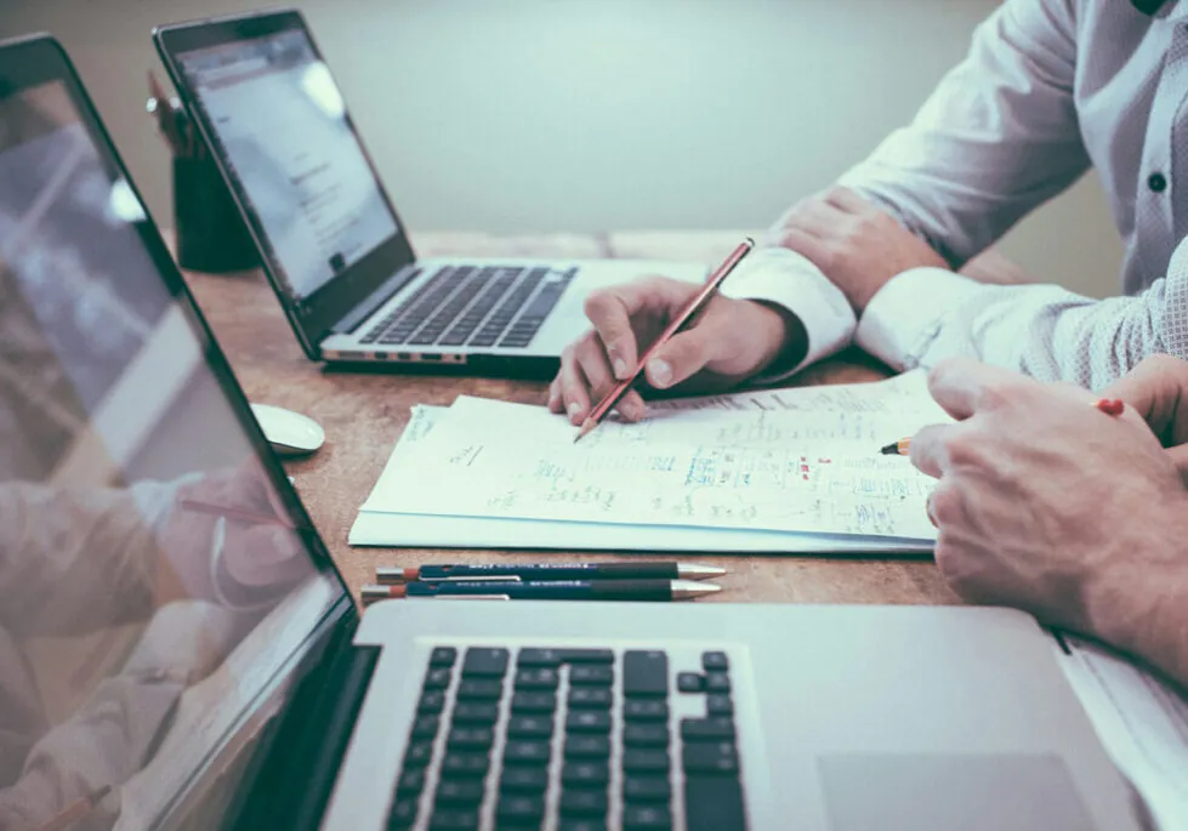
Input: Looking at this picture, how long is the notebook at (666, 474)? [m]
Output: 0.253 metres
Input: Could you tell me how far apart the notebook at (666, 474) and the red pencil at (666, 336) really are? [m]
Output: 0.097 metres
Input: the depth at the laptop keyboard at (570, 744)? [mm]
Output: 409 millimetres
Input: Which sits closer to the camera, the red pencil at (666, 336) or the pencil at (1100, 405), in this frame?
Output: The pencil
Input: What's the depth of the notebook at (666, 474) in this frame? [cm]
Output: 57.4 centimetres
